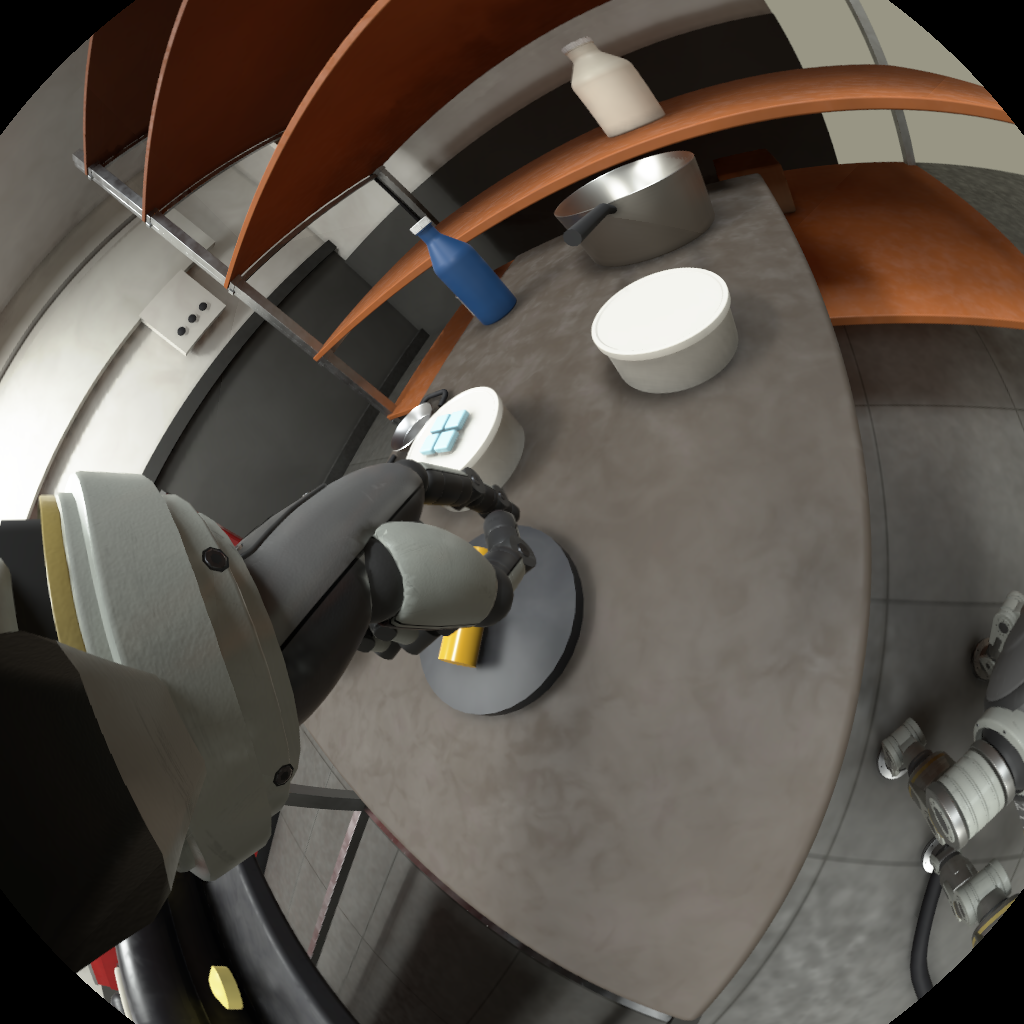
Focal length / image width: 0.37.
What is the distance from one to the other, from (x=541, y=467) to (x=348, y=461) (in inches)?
119.84

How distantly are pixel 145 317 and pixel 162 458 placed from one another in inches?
43.00

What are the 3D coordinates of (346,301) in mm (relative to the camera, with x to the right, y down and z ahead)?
(-1542, -1961, 2968)

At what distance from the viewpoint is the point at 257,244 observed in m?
1.08

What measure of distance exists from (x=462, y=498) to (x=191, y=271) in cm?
362.8

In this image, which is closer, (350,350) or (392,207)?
(392,207)

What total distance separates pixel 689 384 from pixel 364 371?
344.8cm

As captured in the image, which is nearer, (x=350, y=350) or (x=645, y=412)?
(x=645, y=412)

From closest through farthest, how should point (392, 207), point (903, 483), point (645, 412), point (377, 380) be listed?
point (645, 412)
point (903, 483)
point (392, 207)
point (377, 380)

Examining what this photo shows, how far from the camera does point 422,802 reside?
27.8 centimetres

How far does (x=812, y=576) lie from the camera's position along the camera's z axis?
0.19m

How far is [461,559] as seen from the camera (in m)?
0.09

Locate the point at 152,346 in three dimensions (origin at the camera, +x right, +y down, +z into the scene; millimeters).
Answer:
(-2684, -1236, 1762)

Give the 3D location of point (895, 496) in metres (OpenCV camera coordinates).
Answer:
(0.993, -0.040, 0.636)

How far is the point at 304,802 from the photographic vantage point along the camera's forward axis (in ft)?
2.38

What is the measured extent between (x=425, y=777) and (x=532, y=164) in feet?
6.76

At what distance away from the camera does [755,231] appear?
0.38 m

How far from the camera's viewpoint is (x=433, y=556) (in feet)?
0.26

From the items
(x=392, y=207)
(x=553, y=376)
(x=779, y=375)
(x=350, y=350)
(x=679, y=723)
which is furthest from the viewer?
(x=350, y=350)

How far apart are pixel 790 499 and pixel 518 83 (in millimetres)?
2618

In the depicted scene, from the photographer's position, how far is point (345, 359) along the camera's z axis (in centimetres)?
303.5

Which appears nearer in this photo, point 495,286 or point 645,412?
point 645,412

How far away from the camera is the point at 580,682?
0.26 m
